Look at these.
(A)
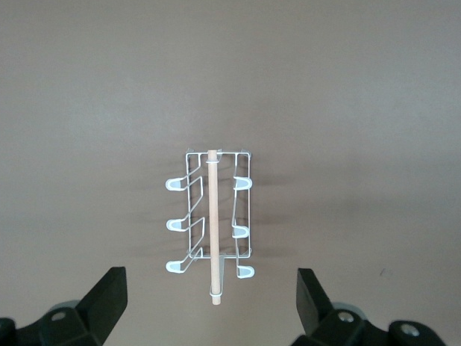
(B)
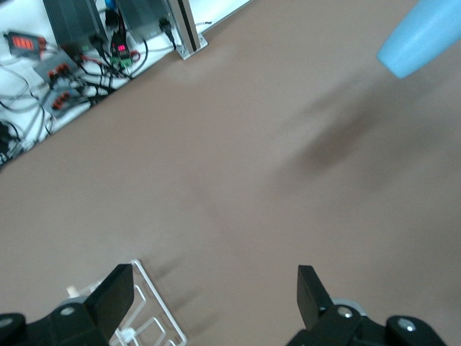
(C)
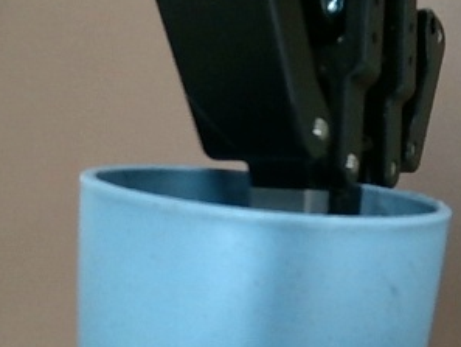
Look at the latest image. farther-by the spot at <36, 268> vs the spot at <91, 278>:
38.1 cm
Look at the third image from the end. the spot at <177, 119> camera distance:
60.0 cm
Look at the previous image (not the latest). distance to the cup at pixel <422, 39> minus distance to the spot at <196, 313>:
-27.1 cm
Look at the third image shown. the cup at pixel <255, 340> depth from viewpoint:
10.0 cm
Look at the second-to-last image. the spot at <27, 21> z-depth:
78.1 cm
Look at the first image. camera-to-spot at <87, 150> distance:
61.0 cm
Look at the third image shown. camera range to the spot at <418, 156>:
17.9 cm
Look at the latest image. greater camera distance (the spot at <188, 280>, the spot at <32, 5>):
the spot at <32, 5>
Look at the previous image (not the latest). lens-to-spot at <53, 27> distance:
72.7 cm
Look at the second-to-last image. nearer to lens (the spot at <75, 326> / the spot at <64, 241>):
the spot at <75, 326>
